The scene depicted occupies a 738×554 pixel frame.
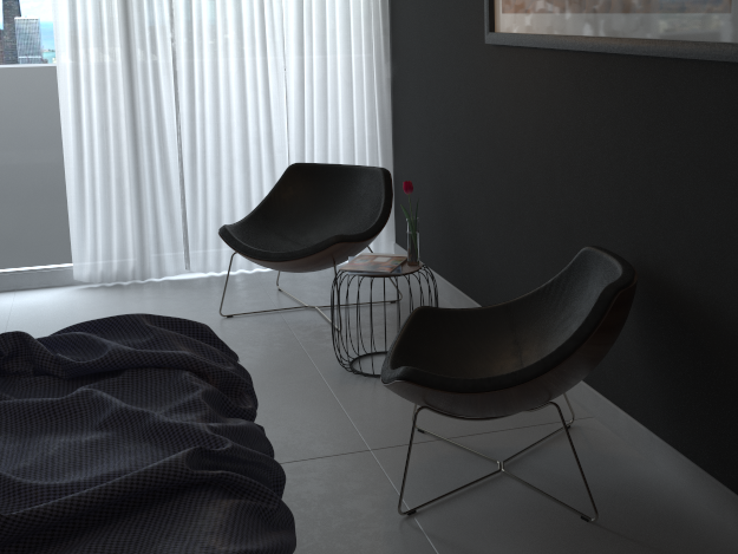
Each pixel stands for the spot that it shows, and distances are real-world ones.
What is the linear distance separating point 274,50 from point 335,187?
935 mm

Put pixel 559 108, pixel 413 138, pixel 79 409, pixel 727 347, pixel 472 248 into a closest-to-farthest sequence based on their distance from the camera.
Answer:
pixel 79 409 < pixel 727 347 < pixel 559 108 < pixel 472 248 < pixel 413 138

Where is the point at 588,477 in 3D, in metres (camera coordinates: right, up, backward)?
(0.71, -0.64, -3.37)

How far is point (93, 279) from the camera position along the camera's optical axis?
232 inches

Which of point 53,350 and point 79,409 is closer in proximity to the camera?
point 79,409

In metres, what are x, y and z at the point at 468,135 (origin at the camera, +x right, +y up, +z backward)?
(0.47, 0.67, -4.89)

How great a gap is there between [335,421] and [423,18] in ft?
7.95

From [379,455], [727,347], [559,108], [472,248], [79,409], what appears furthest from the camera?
[472,248]

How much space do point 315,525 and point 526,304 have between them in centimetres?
107

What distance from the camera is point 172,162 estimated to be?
588 cm

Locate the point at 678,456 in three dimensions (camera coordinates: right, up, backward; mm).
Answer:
(974, -564, -3277)

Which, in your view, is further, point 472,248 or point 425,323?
point 472,248

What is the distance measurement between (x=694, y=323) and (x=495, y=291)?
167 centimetres

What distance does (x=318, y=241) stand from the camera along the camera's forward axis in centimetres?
539

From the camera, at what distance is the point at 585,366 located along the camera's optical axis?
3039 millimetres

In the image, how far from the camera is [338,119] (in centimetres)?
604

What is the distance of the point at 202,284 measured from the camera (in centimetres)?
590

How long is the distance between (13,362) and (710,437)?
200 centimetres

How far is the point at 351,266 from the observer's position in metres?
4.32

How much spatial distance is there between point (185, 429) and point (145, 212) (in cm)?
370

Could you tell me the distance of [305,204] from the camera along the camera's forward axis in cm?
553

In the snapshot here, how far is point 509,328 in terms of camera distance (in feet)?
11.9
